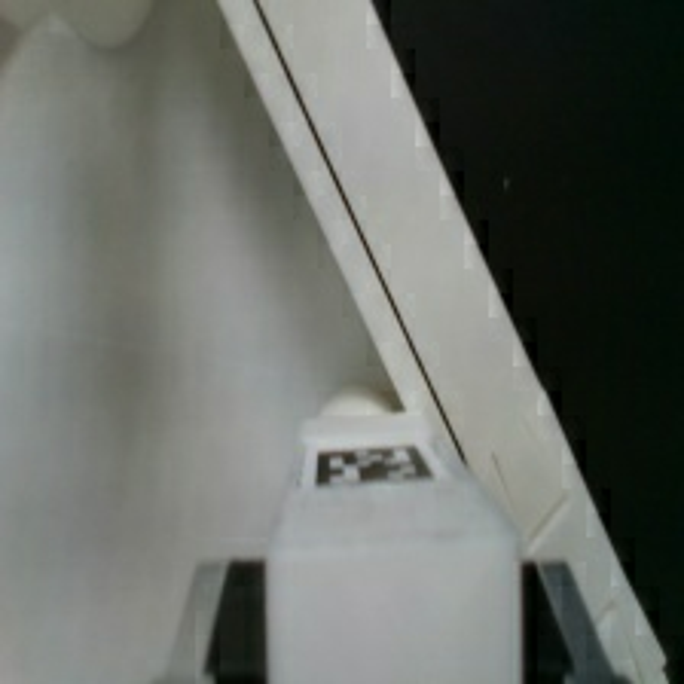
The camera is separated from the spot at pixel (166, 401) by 0.134 metres.
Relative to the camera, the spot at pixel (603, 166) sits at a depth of 0.138 metres.
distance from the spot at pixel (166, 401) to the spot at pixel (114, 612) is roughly 0.036 metres
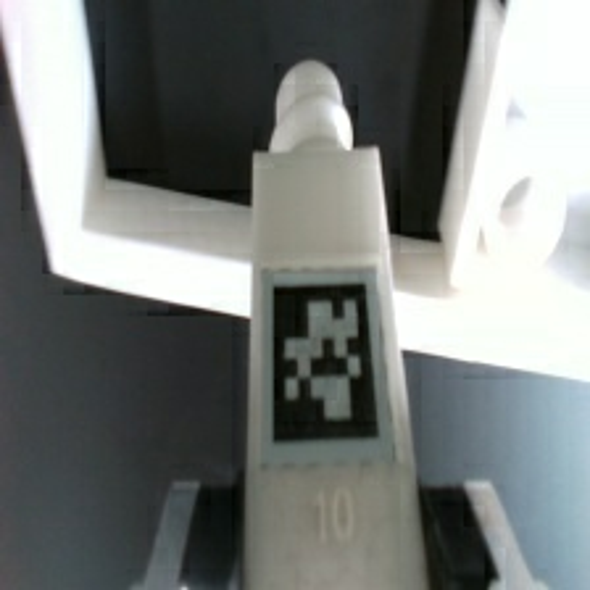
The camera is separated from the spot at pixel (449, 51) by 0.191 metres.
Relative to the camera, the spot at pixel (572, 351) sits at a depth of 0.211 metres.
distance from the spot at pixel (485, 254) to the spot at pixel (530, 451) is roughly 0.122 metres
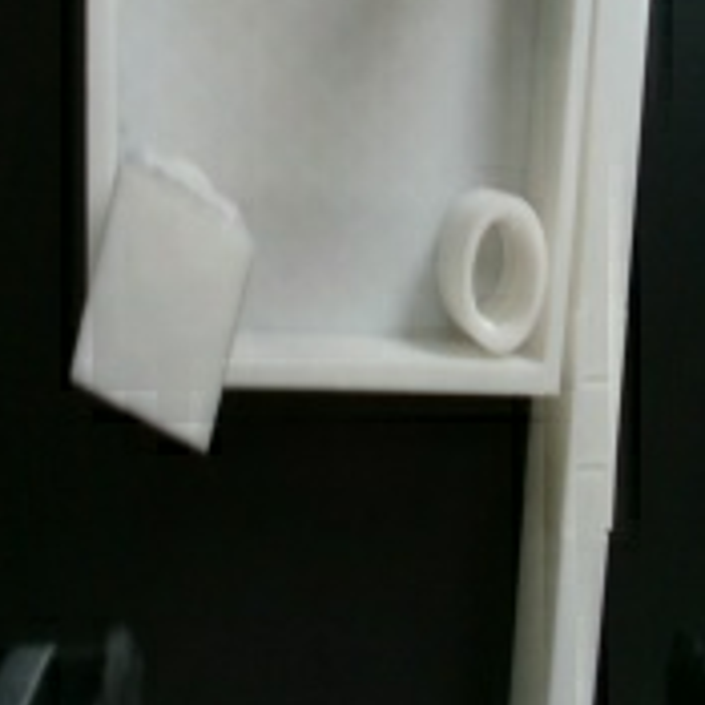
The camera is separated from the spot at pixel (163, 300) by 0.141 metres.
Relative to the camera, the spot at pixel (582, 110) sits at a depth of 0.233 metres.
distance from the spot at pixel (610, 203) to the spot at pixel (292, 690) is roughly 0.164 metres
